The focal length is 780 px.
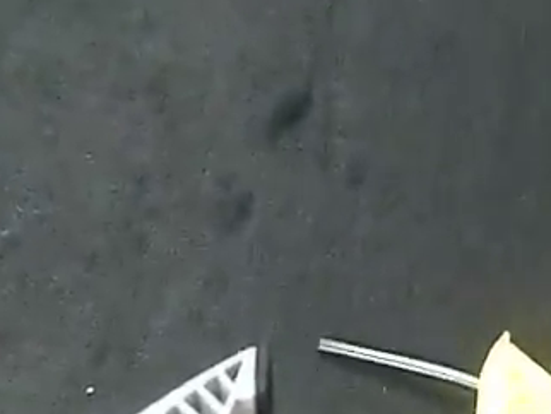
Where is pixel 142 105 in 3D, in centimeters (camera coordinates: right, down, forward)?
(-4.7, -3.6, 27.8)

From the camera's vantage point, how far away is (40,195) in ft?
0.874

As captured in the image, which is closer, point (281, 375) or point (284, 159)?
point (281, 375)

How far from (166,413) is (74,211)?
0.167 metres

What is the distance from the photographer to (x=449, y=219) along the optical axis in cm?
25.9

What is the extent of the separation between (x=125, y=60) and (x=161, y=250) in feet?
0.241

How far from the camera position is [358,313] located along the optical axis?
0.816ft

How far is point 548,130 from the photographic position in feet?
0.886

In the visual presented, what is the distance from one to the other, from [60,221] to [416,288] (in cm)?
12.0

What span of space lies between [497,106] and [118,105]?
0.133 metres

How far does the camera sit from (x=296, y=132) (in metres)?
0.272

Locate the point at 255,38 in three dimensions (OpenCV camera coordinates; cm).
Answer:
(-0.7, -6.1, 28.6)

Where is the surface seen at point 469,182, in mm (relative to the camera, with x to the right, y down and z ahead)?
(66, -8, 264)

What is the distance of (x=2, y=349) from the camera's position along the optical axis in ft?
0.814

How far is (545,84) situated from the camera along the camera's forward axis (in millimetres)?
277

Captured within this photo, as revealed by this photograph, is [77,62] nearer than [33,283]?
No

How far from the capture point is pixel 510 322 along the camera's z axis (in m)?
0.246

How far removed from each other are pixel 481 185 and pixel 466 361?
0.061m

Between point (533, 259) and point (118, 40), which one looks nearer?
point (533, 259)

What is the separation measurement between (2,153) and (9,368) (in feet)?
0.245

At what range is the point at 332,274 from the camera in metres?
0.254
